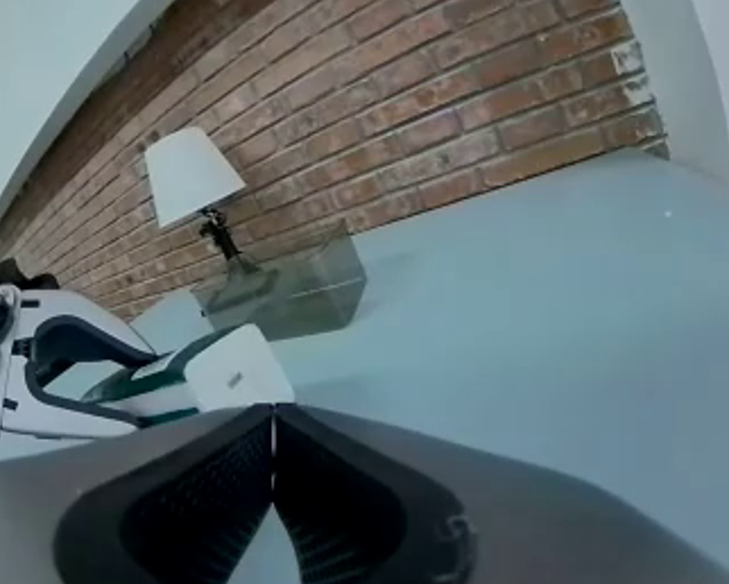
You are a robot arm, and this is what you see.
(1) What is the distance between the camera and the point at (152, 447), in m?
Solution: 0.073 m
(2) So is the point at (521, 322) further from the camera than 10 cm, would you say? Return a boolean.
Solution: True
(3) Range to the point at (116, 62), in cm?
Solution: 63.8 cm
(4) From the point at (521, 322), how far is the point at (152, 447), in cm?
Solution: 29.6 cm
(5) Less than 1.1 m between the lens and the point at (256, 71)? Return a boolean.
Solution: True
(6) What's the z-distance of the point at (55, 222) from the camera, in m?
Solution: 1.034 m
